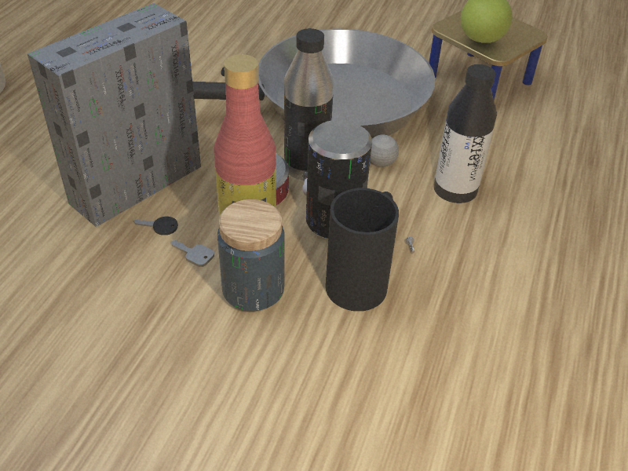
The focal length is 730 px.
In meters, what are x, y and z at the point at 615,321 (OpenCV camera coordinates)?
(0.308, 0.088, 0.744)

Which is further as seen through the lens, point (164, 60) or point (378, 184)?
point (378, 184)

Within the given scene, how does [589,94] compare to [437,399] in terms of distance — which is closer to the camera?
[437,399]

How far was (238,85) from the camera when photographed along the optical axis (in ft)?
2.103

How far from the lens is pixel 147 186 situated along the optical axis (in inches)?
33.31

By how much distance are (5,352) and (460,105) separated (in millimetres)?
526

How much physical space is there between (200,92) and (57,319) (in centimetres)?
35.0

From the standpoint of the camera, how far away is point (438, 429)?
2.129ft

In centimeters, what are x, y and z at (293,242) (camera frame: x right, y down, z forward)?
(-2.2, 0.8, 81.0)

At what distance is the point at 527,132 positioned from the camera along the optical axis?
3.192 ft

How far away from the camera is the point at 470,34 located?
965 millimetres

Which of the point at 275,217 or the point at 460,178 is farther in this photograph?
the point at 460,178

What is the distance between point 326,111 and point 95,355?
36.4 centimetres

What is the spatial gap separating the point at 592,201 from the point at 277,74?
0.453 metres

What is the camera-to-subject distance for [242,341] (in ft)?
2.335

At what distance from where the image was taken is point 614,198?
2.894ft

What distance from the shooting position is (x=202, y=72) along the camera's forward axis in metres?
1.053
